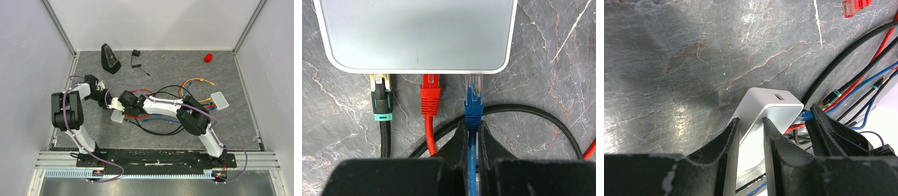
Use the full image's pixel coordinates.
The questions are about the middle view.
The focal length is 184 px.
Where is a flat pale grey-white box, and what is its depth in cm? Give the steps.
Position in the image: (415, 34)
Endpoints: (322, 37), (512, 37)
Apparent size = 512 − 322 = 190 px
Actual size ≈ 10.1 cm
Distance = focal length × actual size ÷ apparent size = 184 × 10.1 ÷ 190 = 9.8 cm
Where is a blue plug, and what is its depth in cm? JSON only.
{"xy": [473, 102], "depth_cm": 12.7}
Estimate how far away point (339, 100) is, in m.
0.124
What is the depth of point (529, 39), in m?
0.146
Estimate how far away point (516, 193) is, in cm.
3.0
